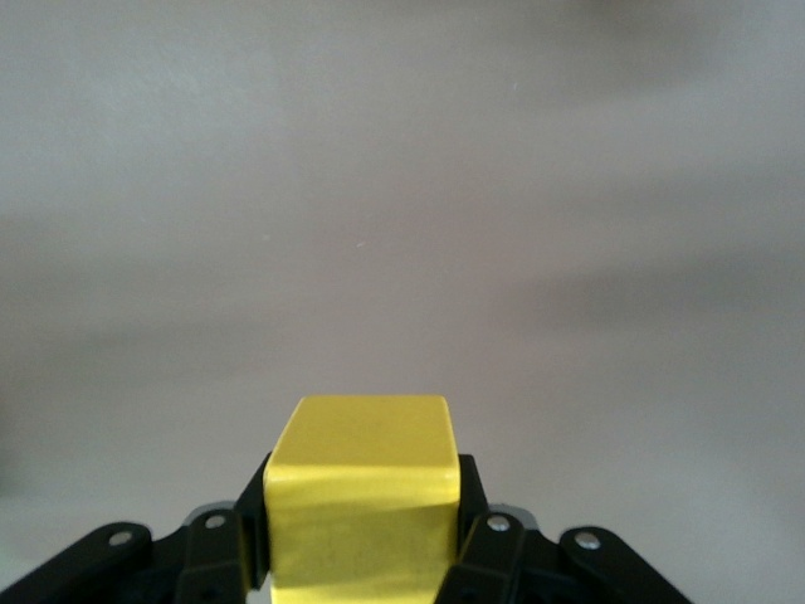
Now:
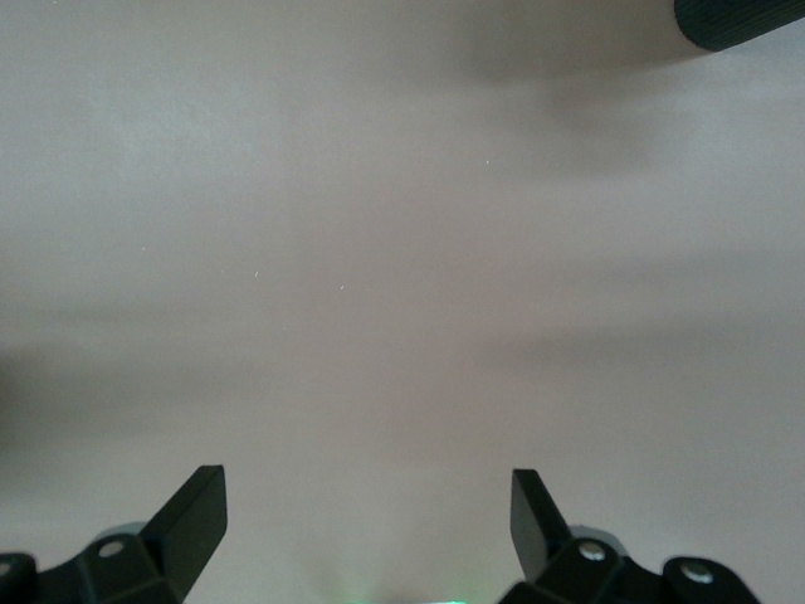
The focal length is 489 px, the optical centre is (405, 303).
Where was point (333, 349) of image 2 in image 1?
[355, 312]
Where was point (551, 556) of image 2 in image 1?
on the gripper
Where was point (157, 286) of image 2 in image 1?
[162, 258]
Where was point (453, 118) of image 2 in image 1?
[470, 38]
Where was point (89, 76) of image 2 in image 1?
[56, 26]
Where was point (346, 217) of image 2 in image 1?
[357, 165]
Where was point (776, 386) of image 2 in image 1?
out of view
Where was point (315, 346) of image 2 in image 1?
[335, 310]
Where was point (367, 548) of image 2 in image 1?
hidden
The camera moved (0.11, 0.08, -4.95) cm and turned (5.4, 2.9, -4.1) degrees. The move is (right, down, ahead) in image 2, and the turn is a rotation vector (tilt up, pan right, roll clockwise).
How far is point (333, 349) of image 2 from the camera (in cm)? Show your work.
Match in image 1: (355, 312)
Lens distortion: small
With the camera's turn undone = (355, 312) rotated by (-5.4, -2.9, 4.1) degrees = (327, 354)
Disparity in x = 327 − 333 = -6 px, too small to triangulate
Estimated depth ≈ 57.1 cm
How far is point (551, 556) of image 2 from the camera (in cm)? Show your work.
Match in image 1: it moves with the camera, so can't triangulate
Estimated depth ≈ 11.3 cm
